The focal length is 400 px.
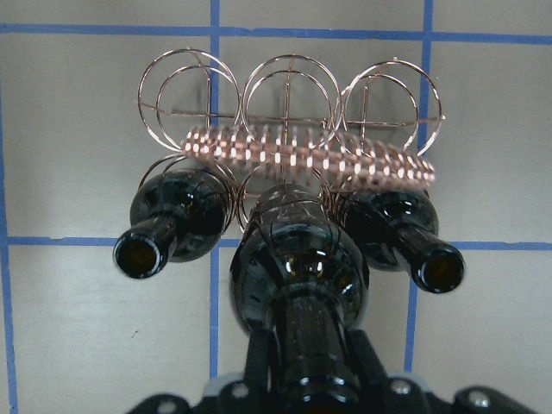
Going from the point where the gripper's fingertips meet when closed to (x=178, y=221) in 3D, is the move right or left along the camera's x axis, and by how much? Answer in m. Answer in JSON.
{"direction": "left", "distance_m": 0.075}

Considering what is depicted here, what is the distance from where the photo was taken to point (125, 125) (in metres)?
0.450

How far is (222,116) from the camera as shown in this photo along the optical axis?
1.470ft

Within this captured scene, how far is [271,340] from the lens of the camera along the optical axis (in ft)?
0.482

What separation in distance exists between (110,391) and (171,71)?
0.388 meters

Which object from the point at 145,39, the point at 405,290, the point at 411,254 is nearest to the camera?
the point at 411,254

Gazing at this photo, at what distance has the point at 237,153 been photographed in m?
0.324

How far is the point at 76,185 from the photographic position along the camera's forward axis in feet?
1.497

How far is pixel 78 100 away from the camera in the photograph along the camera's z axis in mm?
445

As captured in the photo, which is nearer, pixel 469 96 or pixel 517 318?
pixel 469 96

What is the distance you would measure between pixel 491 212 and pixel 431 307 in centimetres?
13.3

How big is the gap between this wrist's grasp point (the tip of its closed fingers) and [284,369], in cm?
4.1

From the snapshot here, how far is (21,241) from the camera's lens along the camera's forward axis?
46.1cm

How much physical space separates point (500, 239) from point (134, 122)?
0.450 meters

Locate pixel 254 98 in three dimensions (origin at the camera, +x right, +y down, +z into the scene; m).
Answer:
(-0.031, -0.119, 0.451)

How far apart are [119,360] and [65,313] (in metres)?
0.084

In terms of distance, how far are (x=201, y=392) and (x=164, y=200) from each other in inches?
12.17

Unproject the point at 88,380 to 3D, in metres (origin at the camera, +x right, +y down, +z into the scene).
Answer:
(-0.234, 0.215, 0.482)

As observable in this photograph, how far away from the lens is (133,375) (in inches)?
19.02

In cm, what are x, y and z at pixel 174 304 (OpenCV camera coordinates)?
(-12.7, 11.9, 47.4)

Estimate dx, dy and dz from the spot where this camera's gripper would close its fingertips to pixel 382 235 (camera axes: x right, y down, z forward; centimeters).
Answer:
(6.3, -3.7, 13.1)

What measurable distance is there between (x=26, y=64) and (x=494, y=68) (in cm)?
52.6

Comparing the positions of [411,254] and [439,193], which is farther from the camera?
[439,193]

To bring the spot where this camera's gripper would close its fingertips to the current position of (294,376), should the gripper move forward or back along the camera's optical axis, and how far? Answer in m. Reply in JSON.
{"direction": "back", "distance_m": 0.044}

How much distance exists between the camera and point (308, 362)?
119 mm

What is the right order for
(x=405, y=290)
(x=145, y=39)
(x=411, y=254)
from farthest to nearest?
(x=405, y=290), (x=145, y=39), (x=411, y=254)

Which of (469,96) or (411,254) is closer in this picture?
(411,254)
